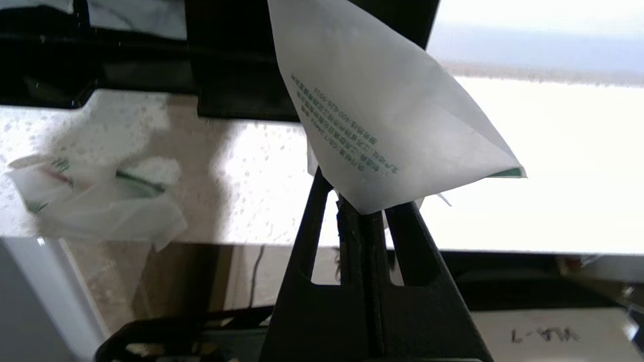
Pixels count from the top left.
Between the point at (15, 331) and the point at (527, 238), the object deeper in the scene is the point at (15, 331).
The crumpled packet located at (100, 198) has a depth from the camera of 23.6cm.
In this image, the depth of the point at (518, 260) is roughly 47.2cm.
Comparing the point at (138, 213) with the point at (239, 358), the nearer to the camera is the point at (138, 213).
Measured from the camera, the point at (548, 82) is 23.0cm away.
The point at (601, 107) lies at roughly 24.5cm from the camera.
